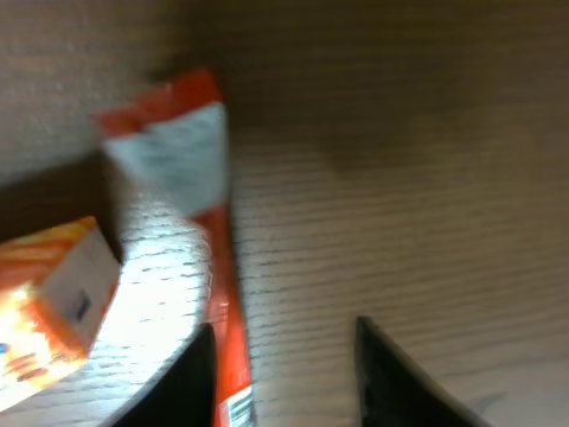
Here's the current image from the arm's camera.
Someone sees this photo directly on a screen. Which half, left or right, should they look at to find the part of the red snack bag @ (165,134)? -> left
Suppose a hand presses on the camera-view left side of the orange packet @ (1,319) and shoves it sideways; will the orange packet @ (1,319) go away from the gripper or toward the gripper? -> toward the gripper
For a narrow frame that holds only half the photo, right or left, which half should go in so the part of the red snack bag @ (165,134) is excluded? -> right
